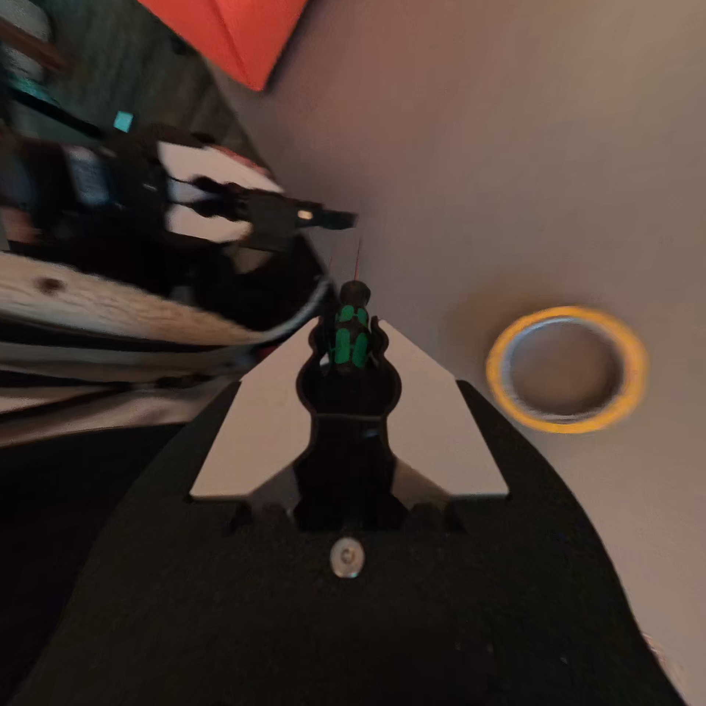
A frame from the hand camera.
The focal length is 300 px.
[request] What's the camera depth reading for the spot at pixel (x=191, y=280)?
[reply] About 40.9 cm.
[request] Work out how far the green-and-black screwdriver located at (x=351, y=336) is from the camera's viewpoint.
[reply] About 13.1 cm.
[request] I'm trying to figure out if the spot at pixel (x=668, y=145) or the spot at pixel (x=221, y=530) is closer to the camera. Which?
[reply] The spot at pixel (x=221, y=530).
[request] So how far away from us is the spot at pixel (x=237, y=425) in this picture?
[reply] About 7.9 cm.
